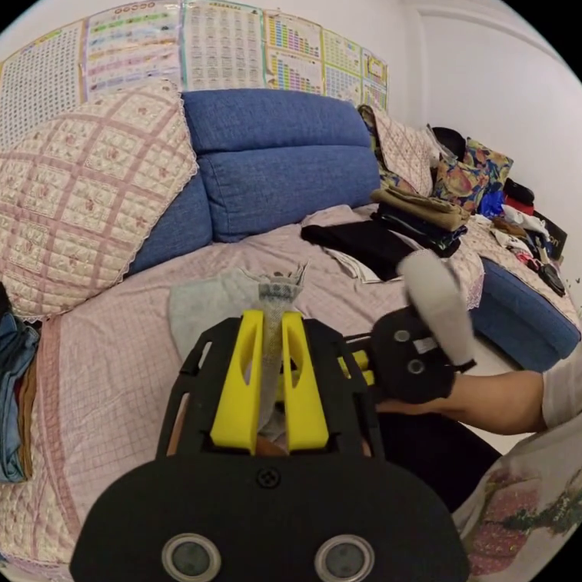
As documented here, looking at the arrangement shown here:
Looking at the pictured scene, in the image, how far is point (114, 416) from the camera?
0.39 m

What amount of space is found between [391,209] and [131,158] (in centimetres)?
148.5

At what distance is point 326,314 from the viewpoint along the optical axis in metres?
0.71

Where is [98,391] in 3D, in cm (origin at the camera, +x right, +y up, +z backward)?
(-55.9, -28.2, -42.5)

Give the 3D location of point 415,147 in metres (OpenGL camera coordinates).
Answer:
(1.417, 1.636, -1.933)

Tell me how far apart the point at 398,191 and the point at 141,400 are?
1694 mm

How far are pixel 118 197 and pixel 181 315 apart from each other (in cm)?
57.1

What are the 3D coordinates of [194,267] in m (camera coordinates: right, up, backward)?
(-0.429, 0.113, -0.903)

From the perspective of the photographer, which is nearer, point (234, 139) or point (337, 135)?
point (234, 139)

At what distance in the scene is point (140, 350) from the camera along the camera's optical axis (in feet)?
1.84

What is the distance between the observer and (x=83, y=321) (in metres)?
0.61

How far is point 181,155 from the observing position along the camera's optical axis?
2.624 ft

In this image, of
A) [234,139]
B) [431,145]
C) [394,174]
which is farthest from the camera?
[431,145]

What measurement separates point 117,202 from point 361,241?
3.632ft

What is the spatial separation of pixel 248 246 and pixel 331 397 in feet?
3.51

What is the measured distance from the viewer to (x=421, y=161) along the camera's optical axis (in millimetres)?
2059

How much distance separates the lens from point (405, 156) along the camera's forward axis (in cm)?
186.5

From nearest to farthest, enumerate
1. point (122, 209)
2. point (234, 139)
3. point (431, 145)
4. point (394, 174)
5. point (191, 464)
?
point (191, 464) < point (122, 209) < point (234, 139) < point (394, 174) < point (431, 145)

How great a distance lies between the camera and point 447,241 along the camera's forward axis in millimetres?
1116

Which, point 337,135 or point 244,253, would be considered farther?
point 337,135

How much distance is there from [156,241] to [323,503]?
1036 mm

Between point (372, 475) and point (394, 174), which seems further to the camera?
point (394, 174)

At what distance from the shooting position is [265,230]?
1184mm
